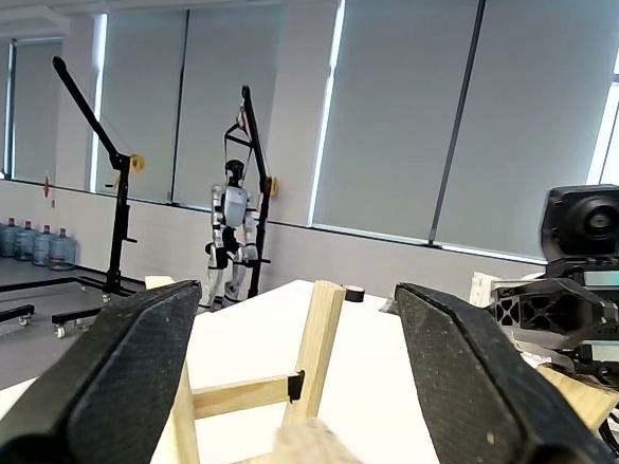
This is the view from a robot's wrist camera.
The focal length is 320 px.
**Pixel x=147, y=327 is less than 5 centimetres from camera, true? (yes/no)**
No.

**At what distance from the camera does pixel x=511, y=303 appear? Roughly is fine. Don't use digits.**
Eighteen centimetres.

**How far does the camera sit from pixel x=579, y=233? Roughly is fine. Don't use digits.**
Nineteen centimetres.

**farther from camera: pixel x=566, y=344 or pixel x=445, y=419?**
Pixel x=566, y=344.

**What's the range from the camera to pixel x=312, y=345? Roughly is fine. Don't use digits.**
Twenty centimetres.

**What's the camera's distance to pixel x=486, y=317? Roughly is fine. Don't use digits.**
Seven centimetres.

